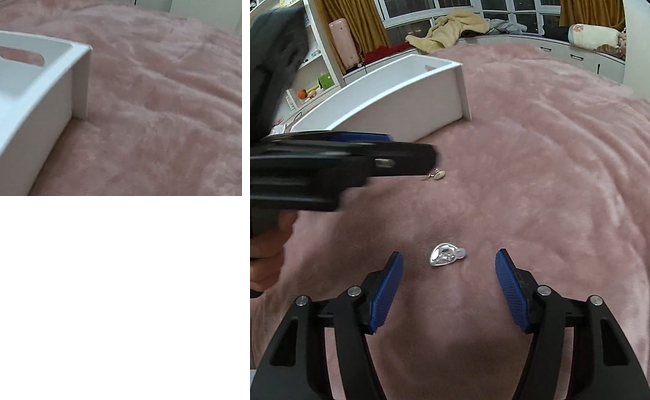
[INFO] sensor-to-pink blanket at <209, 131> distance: 9.6 inches
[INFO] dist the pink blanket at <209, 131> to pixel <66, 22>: 16.4 inches
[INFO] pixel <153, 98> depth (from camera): 11.4 inches
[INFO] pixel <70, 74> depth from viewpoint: 8.0 inches
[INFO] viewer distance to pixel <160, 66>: 14.6 inches
